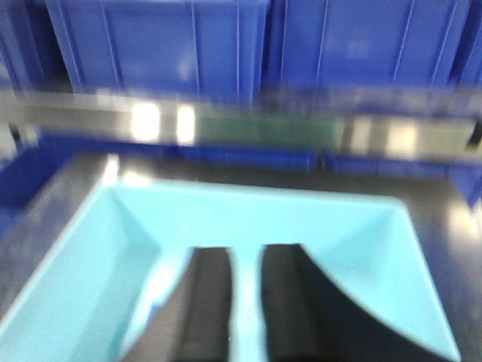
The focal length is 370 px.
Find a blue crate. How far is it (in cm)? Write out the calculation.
Position in the image: (325, 41)
Edges: (269, 43), (457, 43)
Size in the image = 457 - 269 = 188 px
Physical size: about 30.7 cm
Distance = focal length * physical size / size in the image = 370 * 30.7 / 188 = 60.4 cm
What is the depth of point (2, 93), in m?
0.569
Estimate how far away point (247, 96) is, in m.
0.571
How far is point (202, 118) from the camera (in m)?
0.541
